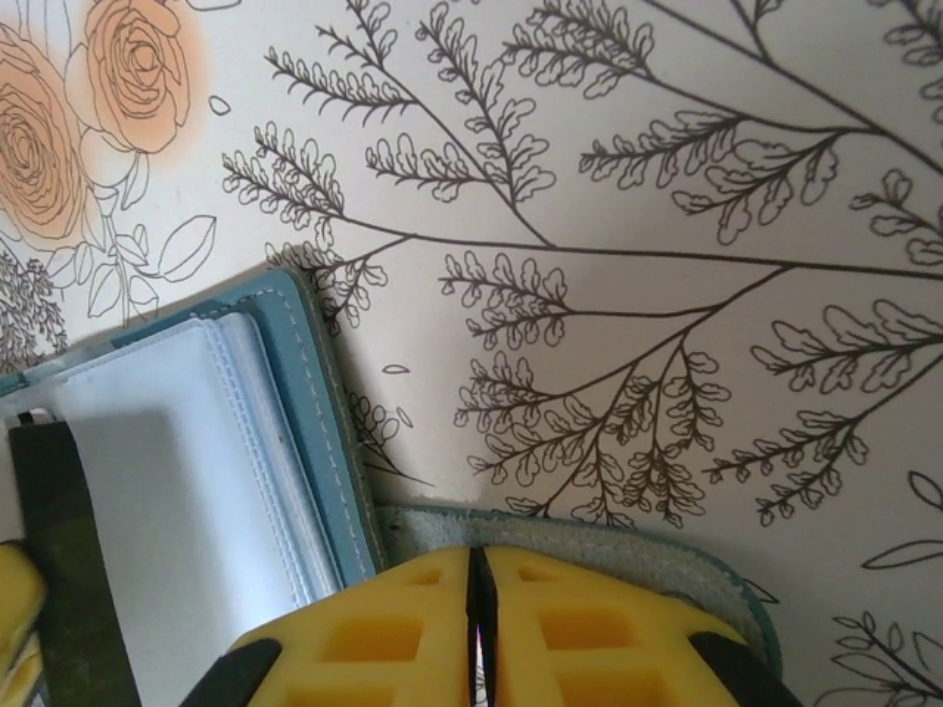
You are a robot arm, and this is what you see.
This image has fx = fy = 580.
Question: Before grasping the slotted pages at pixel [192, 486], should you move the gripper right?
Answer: nope

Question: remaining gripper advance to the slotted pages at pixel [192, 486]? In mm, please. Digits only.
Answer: 19

